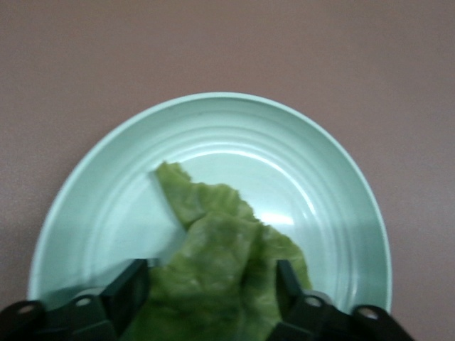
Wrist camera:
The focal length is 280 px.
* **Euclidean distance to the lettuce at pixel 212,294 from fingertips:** 0.028m
